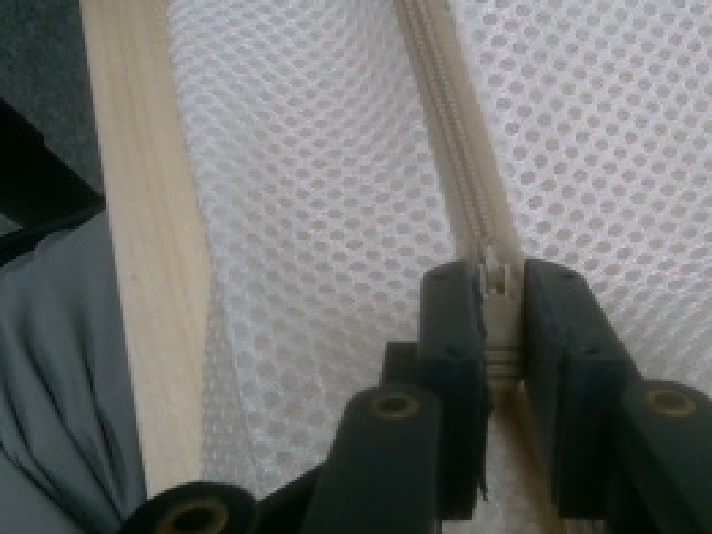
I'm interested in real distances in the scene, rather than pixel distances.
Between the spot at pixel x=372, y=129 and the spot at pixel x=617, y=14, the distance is 58 mm.
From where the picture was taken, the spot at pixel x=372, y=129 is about 138 mm away.
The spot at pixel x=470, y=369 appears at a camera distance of 70 mm.
